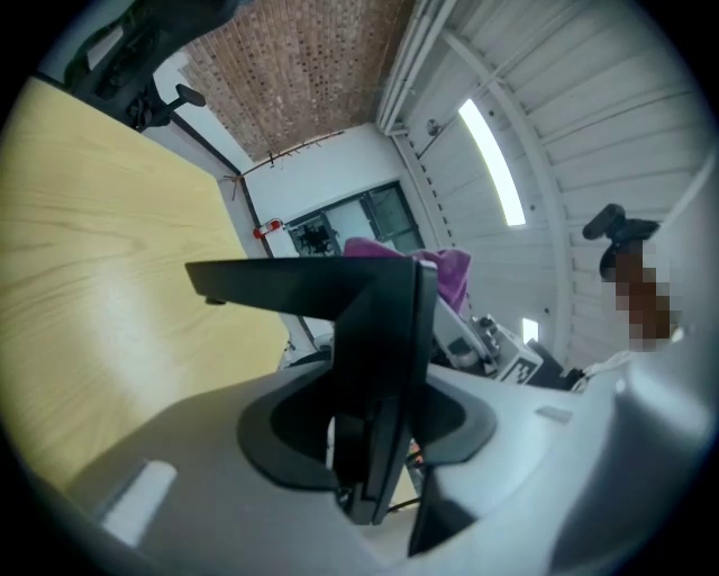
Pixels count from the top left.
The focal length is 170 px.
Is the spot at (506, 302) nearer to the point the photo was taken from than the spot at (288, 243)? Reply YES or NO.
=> YES.
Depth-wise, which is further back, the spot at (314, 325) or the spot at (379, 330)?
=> The spot at (314, 325).
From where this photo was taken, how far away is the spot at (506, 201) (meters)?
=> Approximately 1.07 m.
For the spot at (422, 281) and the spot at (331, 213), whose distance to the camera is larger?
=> The spot at (331, 213).
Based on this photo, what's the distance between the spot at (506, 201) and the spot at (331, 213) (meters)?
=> Approximately 2.37 m.
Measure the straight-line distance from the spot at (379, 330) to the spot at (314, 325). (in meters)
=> Approximately 2.76 m.
